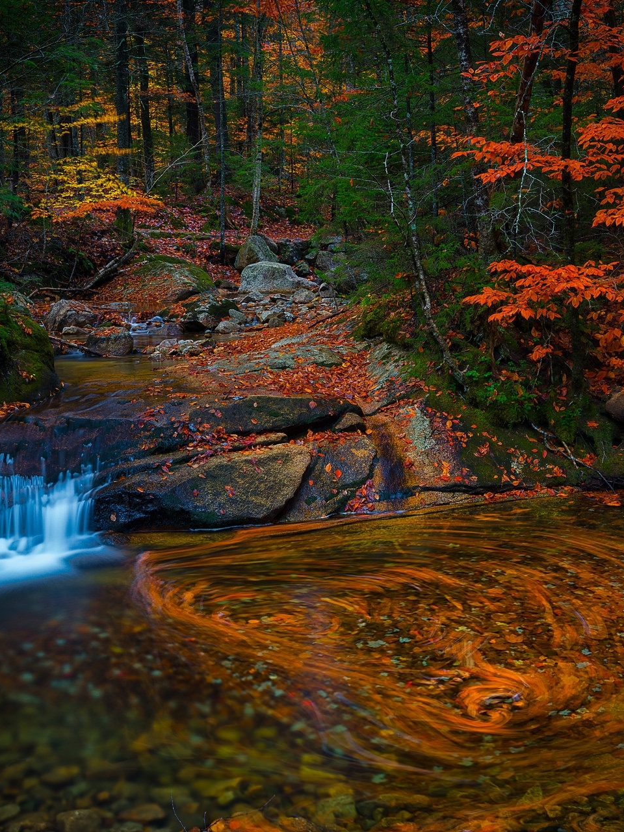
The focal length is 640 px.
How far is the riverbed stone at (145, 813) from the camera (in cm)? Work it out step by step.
Endpoints: (119, 818), (163, 810)
True size ≈ 24.6 cm
Apparent size = √((163 - 119)² + (818 - 810)²) = 45 px
Depth = focal length × true size / apparent size = 640 × 24.6 / 45 = 349.9 cm
